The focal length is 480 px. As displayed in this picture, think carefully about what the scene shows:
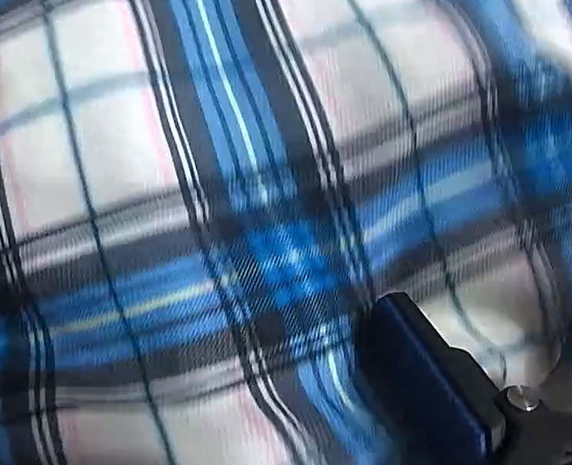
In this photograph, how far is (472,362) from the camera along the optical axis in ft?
0.302

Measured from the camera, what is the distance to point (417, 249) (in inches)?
4.76

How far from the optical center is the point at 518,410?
78mm

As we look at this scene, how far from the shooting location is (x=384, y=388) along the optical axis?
0.112 metres

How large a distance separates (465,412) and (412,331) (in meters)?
0.026

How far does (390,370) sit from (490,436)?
0.123 ft

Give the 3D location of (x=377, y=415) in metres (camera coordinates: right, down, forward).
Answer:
(0.024, 0.045, 0.112)

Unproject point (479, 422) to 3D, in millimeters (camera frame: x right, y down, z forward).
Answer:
(36, 34, 76)

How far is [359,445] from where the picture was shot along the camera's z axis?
109mm

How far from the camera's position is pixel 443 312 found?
4.80 inches

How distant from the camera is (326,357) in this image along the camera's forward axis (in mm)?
112

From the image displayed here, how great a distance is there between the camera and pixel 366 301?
11.6 centimetres

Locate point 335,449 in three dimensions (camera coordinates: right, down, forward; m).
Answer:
(0.014, 0.052, 0.107)

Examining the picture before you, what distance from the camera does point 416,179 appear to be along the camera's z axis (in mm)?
121
